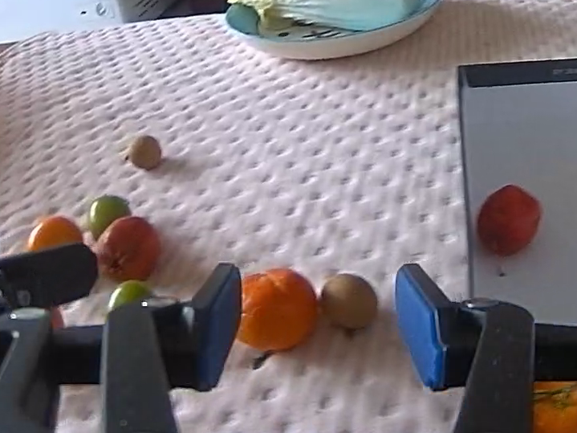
The small tan fruit at <349, 303> is where the small red fruit at <509, 215> has to end up. Which way does it move, left or right?
Left
Is the small tan fruit at <349, 303> under 50 millimetres wide?
Yes
The small red fruit at <509, 215> won't move. To reach it, does the small tan fruit at <349, 303> go up or down in the image?
Up
